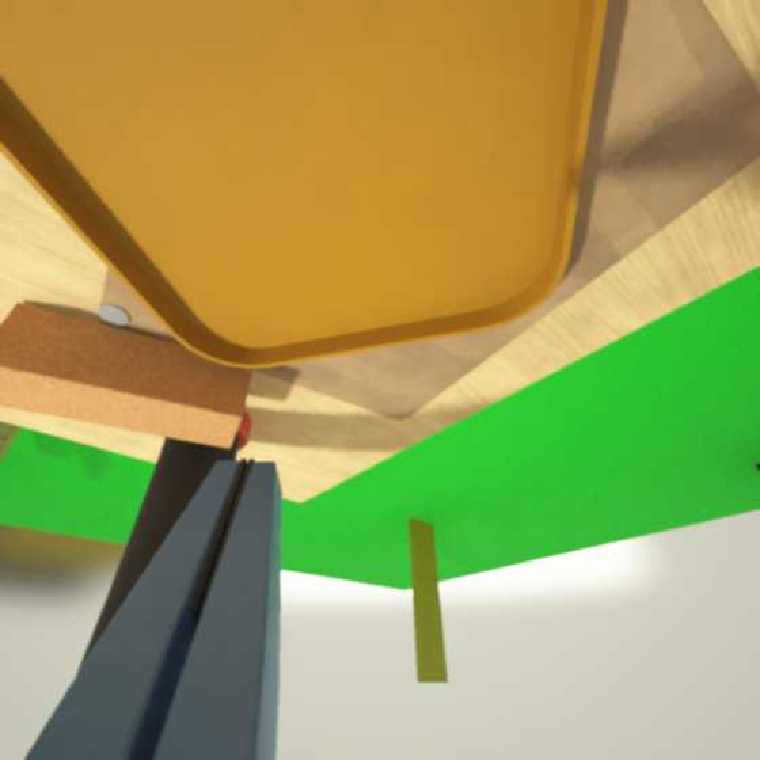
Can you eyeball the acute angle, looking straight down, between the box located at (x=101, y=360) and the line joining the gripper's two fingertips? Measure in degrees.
approximately 24°
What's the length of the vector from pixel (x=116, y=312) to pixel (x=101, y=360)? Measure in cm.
approximately 4 cm
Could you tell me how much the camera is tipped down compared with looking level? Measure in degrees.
approximately 37°
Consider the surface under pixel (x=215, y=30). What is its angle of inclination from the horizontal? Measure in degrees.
approximately 0°
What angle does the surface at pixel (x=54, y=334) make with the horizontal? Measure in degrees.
approximately 90°
